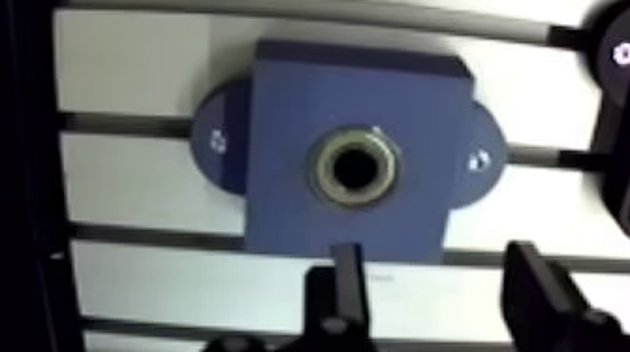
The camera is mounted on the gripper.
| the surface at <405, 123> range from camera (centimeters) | 24.6 |
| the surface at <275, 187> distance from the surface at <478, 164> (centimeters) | 7.8 |
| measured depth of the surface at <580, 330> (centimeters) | 13.0 |
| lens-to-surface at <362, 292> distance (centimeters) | 15.0 |
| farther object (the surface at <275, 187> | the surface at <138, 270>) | surface at <138, 270> |
